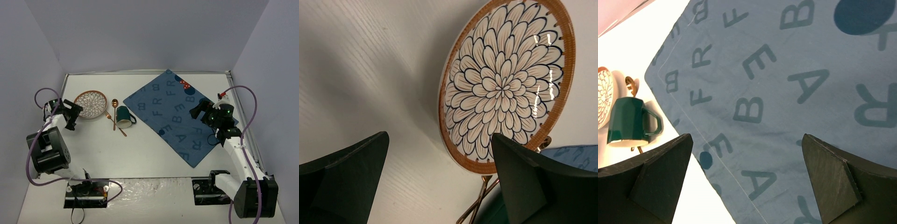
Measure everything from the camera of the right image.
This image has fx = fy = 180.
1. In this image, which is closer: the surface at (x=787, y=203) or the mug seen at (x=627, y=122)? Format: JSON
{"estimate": "surface at (x=787, y=203)"}
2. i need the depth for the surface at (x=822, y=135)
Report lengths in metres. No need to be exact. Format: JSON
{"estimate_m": 0.25}
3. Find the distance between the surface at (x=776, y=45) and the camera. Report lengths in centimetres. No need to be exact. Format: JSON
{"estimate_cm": 31}
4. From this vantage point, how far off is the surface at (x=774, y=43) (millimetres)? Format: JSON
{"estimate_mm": 312}
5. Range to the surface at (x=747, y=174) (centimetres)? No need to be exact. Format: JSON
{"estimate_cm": 31}
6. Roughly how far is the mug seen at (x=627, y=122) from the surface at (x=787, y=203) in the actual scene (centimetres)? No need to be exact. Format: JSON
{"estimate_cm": 37}
